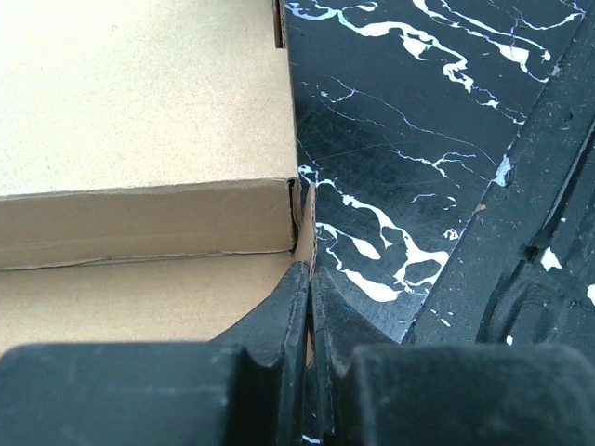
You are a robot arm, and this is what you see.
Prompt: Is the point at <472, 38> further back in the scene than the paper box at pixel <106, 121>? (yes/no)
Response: Yes

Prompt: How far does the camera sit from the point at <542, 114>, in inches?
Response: 9.4 in

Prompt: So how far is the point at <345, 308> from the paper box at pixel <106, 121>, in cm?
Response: 11.5 cm

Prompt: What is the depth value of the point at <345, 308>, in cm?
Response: 9.9 cm

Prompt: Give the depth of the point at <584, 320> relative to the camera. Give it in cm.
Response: 17.6 cm

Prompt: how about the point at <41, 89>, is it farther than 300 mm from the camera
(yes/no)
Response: No

